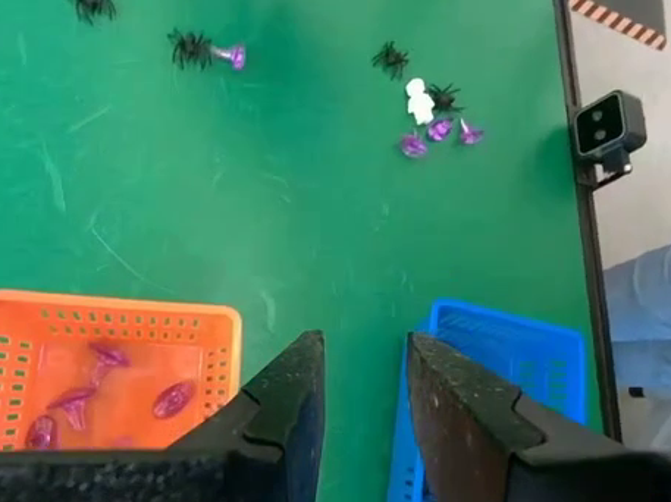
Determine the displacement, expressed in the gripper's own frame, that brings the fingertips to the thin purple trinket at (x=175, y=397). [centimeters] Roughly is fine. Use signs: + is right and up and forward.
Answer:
(-9, -10, +13)
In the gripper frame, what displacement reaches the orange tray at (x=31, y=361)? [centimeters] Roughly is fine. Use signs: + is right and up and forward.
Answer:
(-16, -7, +11)
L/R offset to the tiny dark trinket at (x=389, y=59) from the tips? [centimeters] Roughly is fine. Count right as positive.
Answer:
+4
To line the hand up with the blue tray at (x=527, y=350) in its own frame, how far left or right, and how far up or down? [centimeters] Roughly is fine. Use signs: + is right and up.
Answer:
(+13, -11)
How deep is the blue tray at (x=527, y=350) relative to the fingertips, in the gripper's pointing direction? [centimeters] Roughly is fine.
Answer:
19
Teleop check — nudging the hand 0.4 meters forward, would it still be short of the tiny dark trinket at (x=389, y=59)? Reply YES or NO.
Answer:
NO
